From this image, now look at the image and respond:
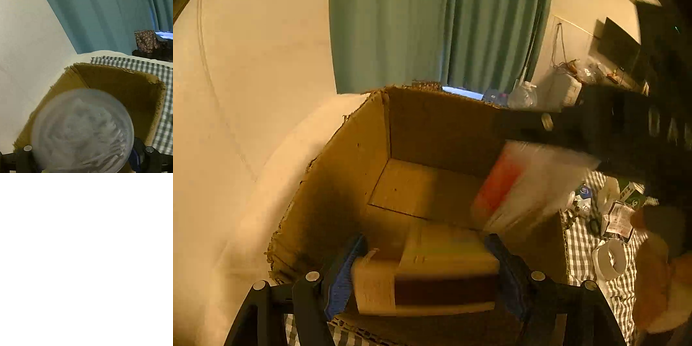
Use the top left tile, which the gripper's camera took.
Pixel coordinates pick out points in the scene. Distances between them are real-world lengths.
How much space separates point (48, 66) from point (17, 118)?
0.259 m

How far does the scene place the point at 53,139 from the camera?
65 millimetres

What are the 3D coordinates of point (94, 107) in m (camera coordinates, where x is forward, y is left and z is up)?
(0.077, -0.005, -0.014)

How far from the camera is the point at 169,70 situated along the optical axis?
0.299 m

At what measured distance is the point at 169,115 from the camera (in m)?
0.229

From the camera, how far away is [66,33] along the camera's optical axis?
24.79 inches

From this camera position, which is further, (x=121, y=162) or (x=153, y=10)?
(x=153, y=10)

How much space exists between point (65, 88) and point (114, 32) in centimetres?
72.4

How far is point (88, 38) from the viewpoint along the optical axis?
671 millimetres

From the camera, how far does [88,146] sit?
2.42 inches

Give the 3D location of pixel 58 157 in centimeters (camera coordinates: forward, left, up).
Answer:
(5.8, 1.7, -4.2)

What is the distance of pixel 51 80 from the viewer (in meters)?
0.505

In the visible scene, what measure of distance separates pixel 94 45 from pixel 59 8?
32.3 cm

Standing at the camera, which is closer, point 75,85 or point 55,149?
point 55,149

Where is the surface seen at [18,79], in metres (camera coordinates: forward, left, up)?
(0.396, 0.264, 0.033)

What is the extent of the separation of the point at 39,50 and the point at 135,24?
1.132m

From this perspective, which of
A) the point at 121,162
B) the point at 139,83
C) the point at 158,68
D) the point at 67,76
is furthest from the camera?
the point at 158,68

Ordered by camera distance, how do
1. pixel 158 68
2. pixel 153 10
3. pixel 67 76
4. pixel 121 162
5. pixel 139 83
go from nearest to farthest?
pixel 121 162, pixel 139 83, pixel 67 76, pixel 158 68, pixel 153 10

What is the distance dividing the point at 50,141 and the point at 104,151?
0.034 m

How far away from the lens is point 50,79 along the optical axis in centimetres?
50.0

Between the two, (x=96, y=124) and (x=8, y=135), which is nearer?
(x=96, y=124)

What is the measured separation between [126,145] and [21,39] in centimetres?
46.0

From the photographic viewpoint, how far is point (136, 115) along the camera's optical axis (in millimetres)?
262
